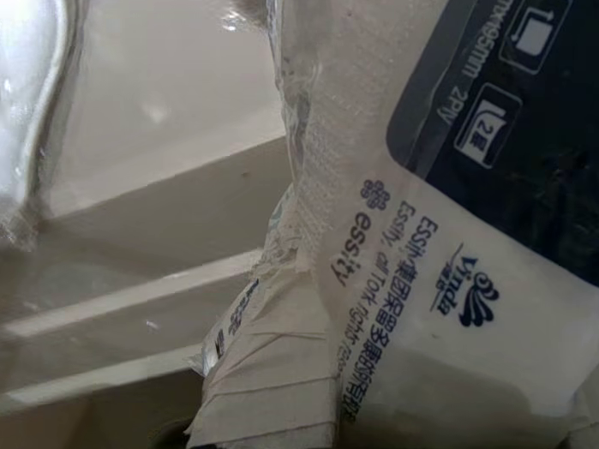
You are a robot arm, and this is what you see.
In this photo, does the point at (x=182, y=273) lie less than 40 inches from the point the shot was taken from? Return a boolean.
=> True
Need the camera-distance difference: the point at (x=64, y=235) minus the point at (x=136, y=362). Answer in a sentence.
=> I'd say 7.3 inches.
Please tell me the depth of the point at (x=68, y=64) as seen from the camera. Answer in a sentence.
=> I'd estimate 18.4 inches.
I'd like the distance from the camera to the point at (x=125, y=119). Answer in a sentence.
=> The camera is 19.3 inches from the point at (x=125, y=119).
How far away does the point at (x=130, y=366) sit from the point where this was shot? Tell me briefly.
=> 15.2 inches.
The point at (x=130, y=366) is how far from the point at (x=255, y=200)? Tell me briefly.
=> Roughly 6.1 inches.
Give an estimate of the distance between the point at (x=68, y=64) and the point at (x=125, y=119). Tell me briefly.
=> roughly 2.3 inches
Tell me how far into the scene the point at (x=255, y=200) sits, measured from the camera. Tell me briefly.
=> About 18.0 inches.
